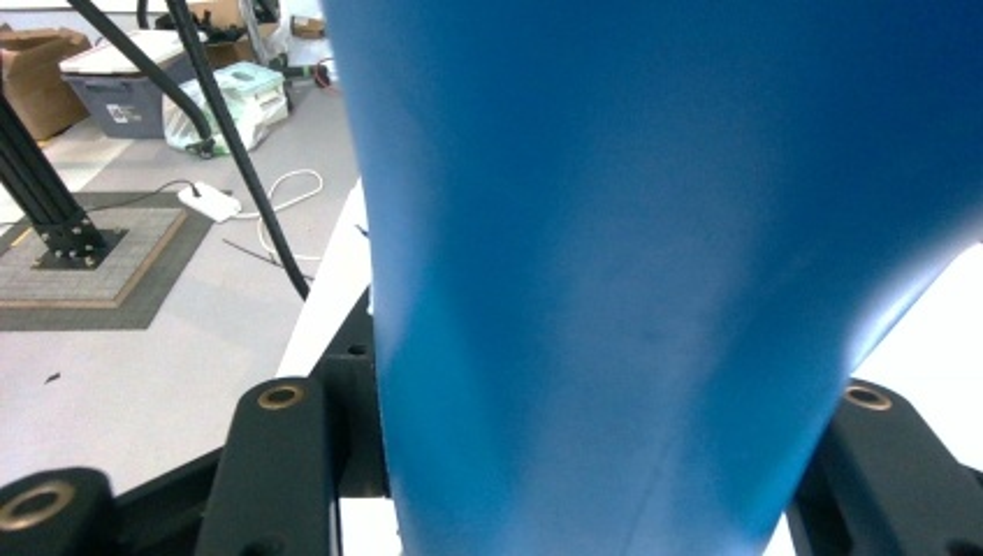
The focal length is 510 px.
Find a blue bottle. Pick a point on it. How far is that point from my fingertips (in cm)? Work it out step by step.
Where the fingertips would meet: pixel (530, 306), depth ≈ 11.2 cm
Blue bottle: pixel (627, 253), depth ≈ 4.5 cm
Ahead = object depth − fingertip depth = 4.5 − 11.2 = -6.7 cm
Right of the fingertips ≈ 0.3 cm
Down from the fingertips ≈ -0.9 cm
Distance = √(ahead² + right² + down²) = √((-6.7)² + 0.3² + (-0.9)²) = 6.8 cm
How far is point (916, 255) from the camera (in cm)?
4.4
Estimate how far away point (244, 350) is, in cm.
123.1
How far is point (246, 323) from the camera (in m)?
1.299
